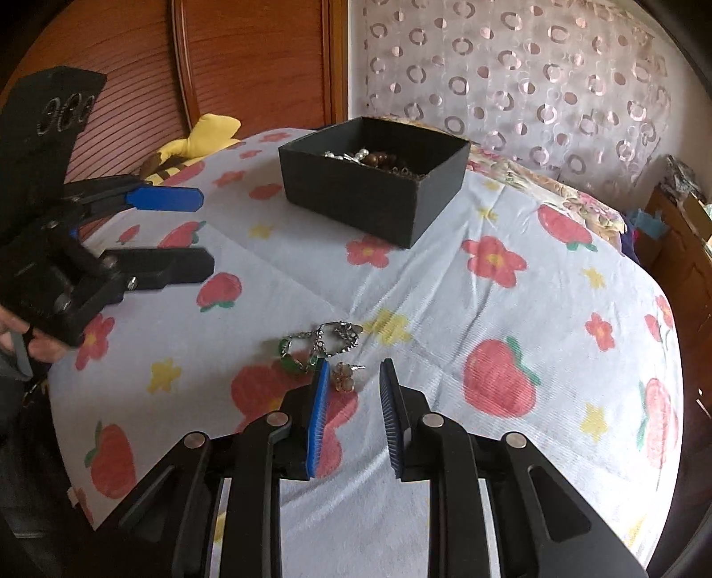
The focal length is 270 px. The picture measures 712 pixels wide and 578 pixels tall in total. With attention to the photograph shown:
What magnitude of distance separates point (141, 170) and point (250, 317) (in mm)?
629

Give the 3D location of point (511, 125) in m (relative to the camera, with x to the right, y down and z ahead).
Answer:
(1.060, -1.186, 1.353)

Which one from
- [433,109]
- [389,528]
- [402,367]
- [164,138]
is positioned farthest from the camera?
[433,109]

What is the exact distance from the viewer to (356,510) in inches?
3.69

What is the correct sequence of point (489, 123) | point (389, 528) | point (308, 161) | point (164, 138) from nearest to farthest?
point (389, 528) → point (308, 161) → point (164, 138) → point (489, 123)

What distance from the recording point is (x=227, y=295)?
0.17m

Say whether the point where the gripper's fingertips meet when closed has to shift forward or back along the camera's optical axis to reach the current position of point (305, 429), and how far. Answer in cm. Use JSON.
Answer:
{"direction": "back", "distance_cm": 5.6}

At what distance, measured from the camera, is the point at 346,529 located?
8.8 cm

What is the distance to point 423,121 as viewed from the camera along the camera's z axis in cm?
170.4

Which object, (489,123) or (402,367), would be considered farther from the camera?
(489,123)

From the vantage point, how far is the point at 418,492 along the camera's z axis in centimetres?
9.8

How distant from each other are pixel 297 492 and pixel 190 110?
0.96 m

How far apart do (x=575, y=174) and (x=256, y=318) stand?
6.983 feet

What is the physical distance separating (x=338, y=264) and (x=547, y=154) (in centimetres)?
200.3

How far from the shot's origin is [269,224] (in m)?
0.22

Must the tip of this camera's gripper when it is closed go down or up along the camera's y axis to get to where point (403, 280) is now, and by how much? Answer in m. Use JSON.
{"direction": "up", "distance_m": 0.049}

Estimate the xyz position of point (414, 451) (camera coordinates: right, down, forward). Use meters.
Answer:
(0.017, 0.043, 0.068)

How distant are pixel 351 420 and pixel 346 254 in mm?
115

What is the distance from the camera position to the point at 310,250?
195 mm

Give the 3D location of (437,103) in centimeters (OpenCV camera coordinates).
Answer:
(59.8, -141.9, 153.9)

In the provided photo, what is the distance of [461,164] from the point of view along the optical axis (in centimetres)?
20.9

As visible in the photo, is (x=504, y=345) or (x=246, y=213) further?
(x=246, y=213)

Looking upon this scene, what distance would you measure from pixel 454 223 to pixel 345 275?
110 mm

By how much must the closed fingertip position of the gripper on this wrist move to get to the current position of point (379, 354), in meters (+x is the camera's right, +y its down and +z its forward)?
(0.012, -0.008, 0.014)

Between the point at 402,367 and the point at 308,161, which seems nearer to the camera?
the point at 402,367

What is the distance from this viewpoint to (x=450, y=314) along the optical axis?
159mm

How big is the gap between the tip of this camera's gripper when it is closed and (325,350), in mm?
25
